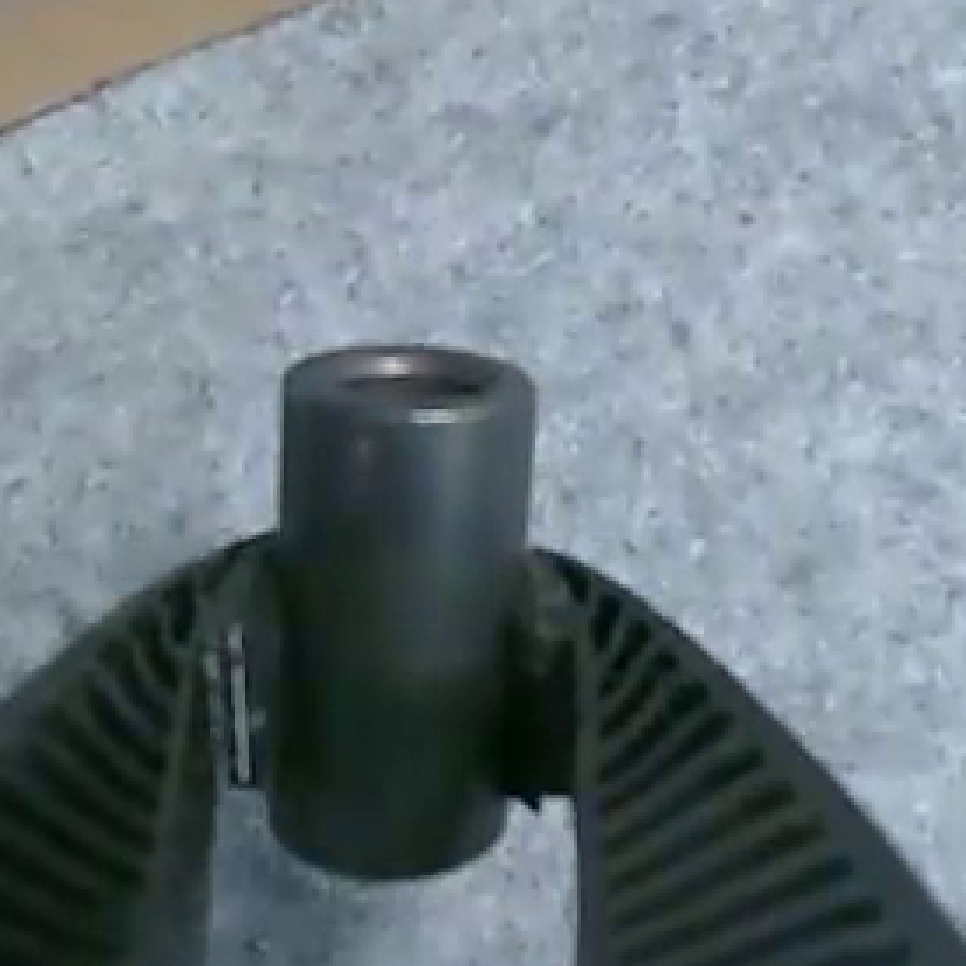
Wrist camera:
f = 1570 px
**How wide is the dark sleeve, so I know how far to open the claw? I need it in inches. Reply in plain English.**
The estimated width of the dark sleeve is 0.7in.

**What's the z-distance of the dark sleeve from the camera? I need it in inches. Reply in plain English.**
From the look of it, the dark sleeve is 4.6in from the camera.

**How long is the dark sleeve, measured along its longest visible side? I need it in inches. Reply in plain English.**
Measured along its longest side, the dark sleeve is about 1.6in.

